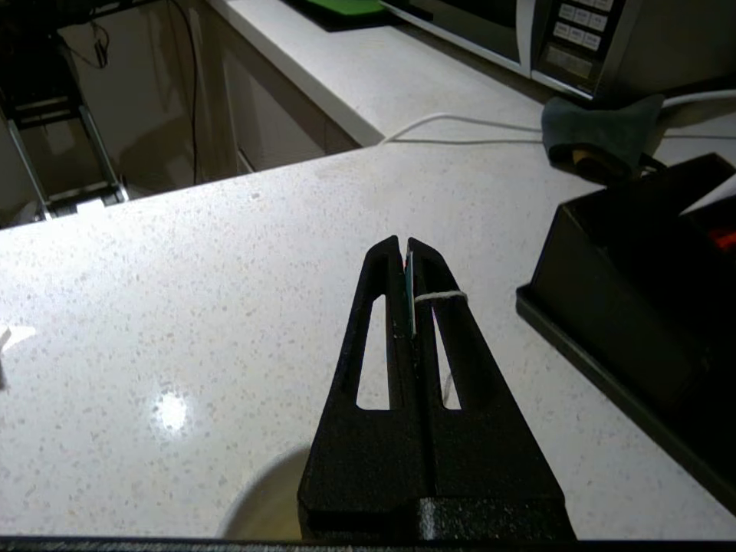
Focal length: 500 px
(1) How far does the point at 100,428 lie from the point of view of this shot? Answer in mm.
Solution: 280
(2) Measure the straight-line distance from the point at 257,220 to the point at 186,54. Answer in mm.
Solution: 1262
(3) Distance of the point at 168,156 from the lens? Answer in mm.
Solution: 1640
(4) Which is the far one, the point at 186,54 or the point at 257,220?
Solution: point at 186,54
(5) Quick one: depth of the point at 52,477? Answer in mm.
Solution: 259
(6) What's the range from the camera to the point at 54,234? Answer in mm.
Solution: 411
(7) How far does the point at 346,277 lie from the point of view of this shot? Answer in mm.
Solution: 384
